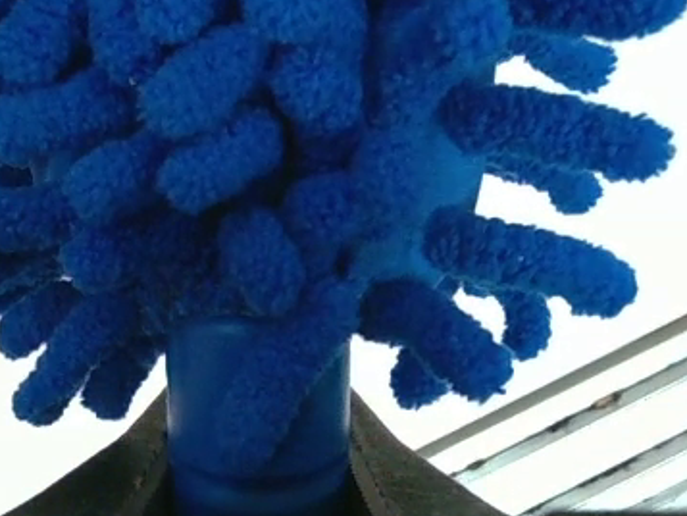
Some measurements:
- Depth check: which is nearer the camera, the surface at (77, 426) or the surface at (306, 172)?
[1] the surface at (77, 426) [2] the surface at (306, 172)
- 2
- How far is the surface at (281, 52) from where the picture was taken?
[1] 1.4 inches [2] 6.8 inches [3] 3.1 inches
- 3
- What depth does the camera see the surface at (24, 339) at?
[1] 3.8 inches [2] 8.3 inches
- 1
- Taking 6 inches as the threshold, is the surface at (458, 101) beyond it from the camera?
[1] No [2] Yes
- 1
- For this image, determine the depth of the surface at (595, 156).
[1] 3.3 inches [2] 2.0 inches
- 1
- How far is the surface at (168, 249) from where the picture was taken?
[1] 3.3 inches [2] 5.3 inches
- 1
